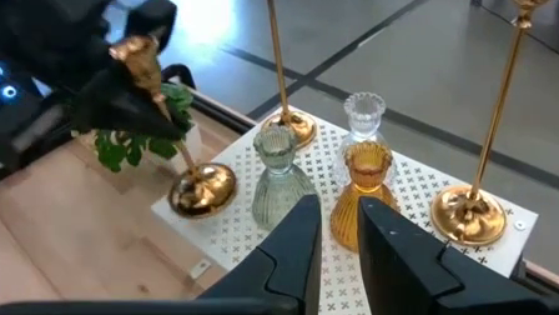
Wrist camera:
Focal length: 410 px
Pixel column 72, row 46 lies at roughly 12 in from the camera.
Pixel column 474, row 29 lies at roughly 99 in from the camera.
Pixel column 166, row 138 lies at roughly 14 in from the camera.
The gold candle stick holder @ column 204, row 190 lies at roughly 16 in from the camera.
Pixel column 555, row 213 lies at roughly 58 in from the camera.
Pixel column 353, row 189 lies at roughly 14 in from the camera.
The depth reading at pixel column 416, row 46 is 96 in.
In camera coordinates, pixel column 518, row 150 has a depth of 68 in.
